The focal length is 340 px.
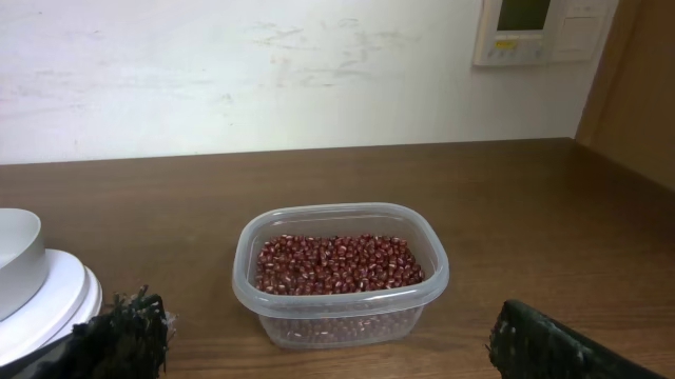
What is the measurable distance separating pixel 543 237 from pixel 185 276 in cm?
40.4

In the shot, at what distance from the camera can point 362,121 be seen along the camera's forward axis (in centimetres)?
61.9

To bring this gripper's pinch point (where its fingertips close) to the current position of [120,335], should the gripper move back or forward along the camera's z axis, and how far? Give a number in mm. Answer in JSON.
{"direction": "back", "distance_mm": 20}

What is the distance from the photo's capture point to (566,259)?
0.368m

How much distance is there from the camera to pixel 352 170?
0.558 meters

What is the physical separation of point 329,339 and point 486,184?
0.366 m

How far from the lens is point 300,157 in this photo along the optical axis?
0.600 m

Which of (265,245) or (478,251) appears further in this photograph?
(478,251)

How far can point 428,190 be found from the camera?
49.9cm

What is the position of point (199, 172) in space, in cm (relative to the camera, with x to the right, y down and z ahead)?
(-21.7, -2.7, 55.2)

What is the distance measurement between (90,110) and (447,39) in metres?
0.599

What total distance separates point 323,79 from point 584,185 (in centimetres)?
44.0

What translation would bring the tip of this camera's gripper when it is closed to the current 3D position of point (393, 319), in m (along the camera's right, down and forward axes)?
(0.045, 0.063, 0.161)

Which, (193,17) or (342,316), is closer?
(342,316)

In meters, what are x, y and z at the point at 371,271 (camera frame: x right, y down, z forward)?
(0.031, 0.069, 0.287)

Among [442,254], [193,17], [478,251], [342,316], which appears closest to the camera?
[342,316]

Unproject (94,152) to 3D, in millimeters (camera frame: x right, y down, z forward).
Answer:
(-416, -64, 589)

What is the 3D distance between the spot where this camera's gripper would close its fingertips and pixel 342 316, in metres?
0.140

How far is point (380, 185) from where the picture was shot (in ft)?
1.679

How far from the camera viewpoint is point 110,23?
0.499 meters

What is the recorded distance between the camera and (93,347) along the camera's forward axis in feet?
0.221

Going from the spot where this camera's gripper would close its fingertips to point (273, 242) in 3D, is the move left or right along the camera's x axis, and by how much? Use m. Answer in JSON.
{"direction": "left", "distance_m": 0.054}

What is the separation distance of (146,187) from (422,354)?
0.443 meters

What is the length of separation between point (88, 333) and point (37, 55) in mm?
634

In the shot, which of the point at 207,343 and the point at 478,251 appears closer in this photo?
the point at 207,343

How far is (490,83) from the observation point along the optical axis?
611mm

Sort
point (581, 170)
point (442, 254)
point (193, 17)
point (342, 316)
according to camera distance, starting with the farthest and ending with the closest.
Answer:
1. point (581, 170)
2. point (193, 17)
3. point (442, 254)
4. point (342, 316)
